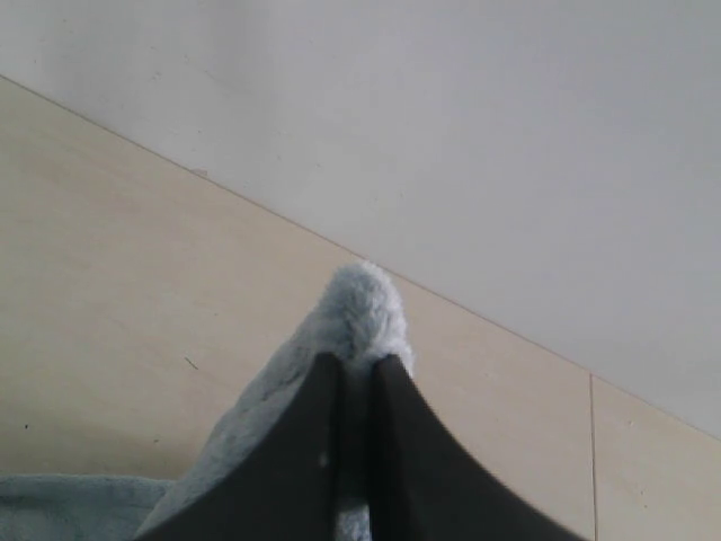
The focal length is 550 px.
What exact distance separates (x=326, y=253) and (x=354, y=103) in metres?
0.21

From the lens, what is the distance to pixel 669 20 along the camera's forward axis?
0.45m

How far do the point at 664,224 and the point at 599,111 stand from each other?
0.15 m

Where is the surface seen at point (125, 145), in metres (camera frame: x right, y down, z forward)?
(-0.294, -0.126, 0.707)

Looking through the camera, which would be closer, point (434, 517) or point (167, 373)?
point (434, 517)

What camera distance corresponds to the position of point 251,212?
28.12 inches

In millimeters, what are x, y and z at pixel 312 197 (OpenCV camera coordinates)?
(-57, -60, 694)

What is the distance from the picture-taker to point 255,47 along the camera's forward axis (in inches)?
22.73

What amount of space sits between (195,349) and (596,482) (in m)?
0.48

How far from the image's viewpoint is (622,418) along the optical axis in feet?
2.38

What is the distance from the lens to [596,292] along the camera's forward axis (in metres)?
0.66

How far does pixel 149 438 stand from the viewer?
503 mm

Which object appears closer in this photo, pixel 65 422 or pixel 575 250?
pixel 65 422

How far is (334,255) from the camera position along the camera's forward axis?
0.72 m

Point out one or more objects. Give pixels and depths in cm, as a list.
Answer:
- tabletop (103, 283): 57.7 cm
- pale wall (507, 135): 55.9 cm

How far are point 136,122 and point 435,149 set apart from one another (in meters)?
0.38

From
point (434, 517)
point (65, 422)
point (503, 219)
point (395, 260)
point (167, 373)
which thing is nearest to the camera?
point (434, 517)

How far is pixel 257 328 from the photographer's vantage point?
611 millimetres
